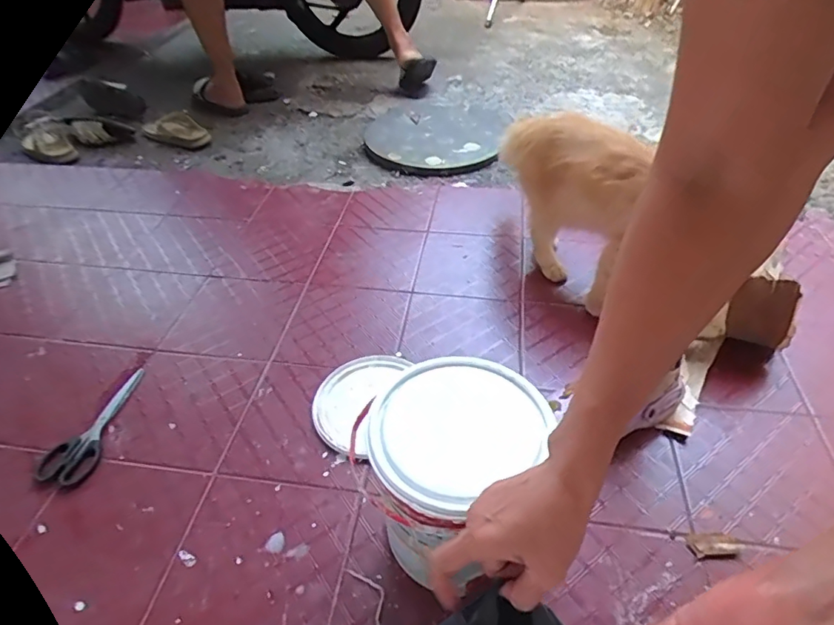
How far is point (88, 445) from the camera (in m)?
0.73
